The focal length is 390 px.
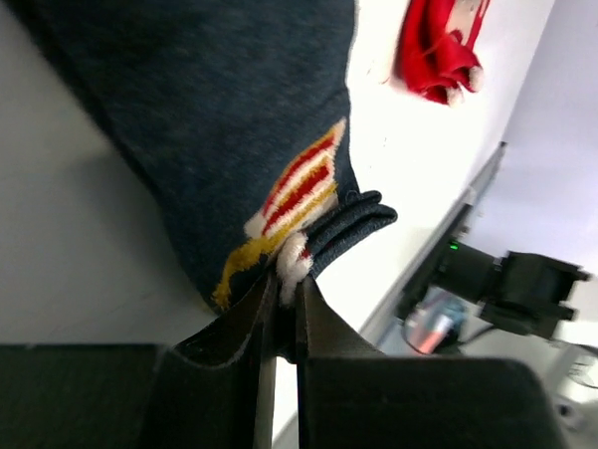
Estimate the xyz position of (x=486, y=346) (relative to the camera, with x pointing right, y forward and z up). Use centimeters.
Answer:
(33.2, 67.7, -21.7)

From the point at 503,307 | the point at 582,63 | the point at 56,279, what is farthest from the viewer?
the point at 582,63

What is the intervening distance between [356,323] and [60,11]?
11.23 inches

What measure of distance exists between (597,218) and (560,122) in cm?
17.3

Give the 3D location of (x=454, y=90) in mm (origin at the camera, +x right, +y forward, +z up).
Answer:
(81, 203, 70)

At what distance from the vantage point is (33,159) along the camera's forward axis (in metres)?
0.069

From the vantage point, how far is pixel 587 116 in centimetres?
55.6

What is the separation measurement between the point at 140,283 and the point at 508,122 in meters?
0.673

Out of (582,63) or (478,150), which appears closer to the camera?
(478,150)

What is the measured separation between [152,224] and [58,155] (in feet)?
0.096

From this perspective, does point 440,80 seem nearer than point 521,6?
Yes

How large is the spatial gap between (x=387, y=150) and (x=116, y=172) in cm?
15.8

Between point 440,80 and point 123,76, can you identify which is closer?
point 123,76

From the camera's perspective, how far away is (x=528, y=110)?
1.959ft

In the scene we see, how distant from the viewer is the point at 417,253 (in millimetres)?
401

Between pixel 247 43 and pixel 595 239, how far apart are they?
2.465 feet

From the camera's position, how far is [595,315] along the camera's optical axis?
369 millimetres

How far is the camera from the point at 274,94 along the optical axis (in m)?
0.101

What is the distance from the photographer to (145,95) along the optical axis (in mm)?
77

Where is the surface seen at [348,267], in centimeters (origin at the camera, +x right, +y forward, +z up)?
(3.0, 23.6, -2.6)

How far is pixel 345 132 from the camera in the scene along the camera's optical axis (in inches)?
5.45

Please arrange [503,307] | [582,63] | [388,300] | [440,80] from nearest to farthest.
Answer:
[440,80] → [388,300] → [503,307] → [582,63]

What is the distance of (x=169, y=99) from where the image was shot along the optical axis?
8.1cm
